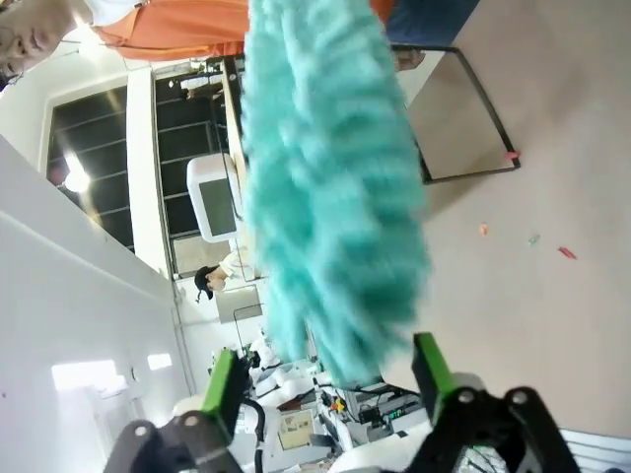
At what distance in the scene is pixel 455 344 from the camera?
64.7 cm

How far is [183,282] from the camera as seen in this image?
236.63 inches

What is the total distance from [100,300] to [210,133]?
448.2 centimetres

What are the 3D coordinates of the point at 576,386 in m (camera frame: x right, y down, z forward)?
(0.346, 0.190, 0.349)

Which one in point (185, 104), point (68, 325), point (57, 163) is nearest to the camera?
point (68, 325)

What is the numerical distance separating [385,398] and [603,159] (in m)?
2.353

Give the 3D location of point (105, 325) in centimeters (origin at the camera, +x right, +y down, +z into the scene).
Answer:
(-197.5, 77.5, 285.9)

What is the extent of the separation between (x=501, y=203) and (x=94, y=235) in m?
3.538

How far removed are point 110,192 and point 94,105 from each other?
200.2 cm

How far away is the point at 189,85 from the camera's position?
5.973 m

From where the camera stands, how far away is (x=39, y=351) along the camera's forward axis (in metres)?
1.691

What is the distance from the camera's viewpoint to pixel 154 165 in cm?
596.5

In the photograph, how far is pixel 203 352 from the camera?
5.810 m

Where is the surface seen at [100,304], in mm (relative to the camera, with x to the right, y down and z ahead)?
(-2020, 567, 2850)

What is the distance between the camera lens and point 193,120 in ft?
21.005

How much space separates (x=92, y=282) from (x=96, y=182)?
149.36 inches

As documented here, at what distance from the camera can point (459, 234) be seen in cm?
57.1

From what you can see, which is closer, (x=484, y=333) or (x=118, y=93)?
(x=484, y=333)

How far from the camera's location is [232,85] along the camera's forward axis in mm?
357

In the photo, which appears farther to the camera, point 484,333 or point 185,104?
point 185,104

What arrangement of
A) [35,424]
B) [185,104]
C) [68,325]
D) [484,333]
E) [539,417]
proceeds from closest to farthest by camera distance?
[539,417] < [484,333] < [35,424] < [68,325] < [185,104]

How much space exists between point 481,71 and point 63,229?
9.921 feet

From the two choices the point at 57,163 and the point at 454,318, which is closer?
the point at 454,318
